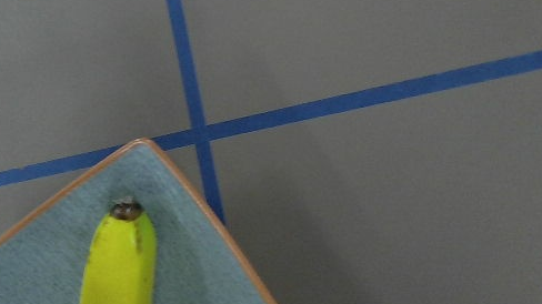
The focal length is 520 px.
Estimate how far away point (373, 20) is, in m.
0.308
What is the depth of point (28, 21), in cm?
37.3
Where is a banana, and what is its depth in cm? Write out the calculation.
Location: (119, 275)
Endpoints: (83, 273), (152, 285)
Size in the image = sqrt((152 - 83)^2 + (285 - 273)^2) = 70 px
Real size ≈ 3.7 cm
Distance from the camera = focal length * real size / size in the image = 520 * 3.7 / 70 = 27.5 cm
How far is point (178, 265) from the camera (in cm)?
29.0
